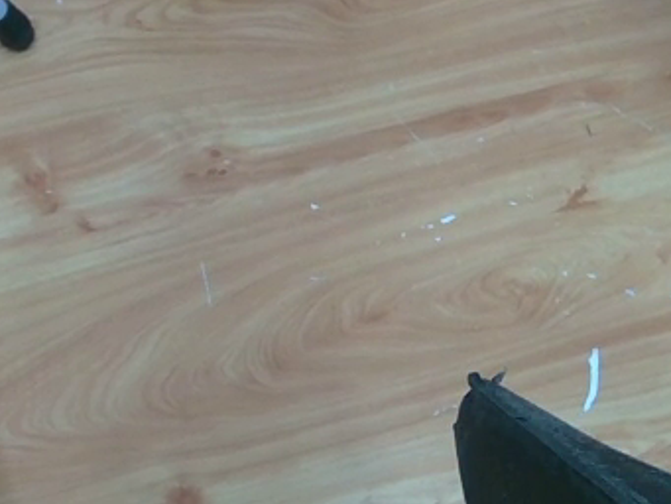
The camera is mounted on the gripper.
The range from the camera to pixel (526,245) is 460 mm.
Pixel (146,67) lies at a distance from pixel (156,54) of about 10 mm.
The camera sees pixel (156,54) at a depth of 461 mm.
The z-distance from the camera to pixel (498,491) is 130 mm.
The z-distance from the camera to pixel (433,8) is 514 mm.
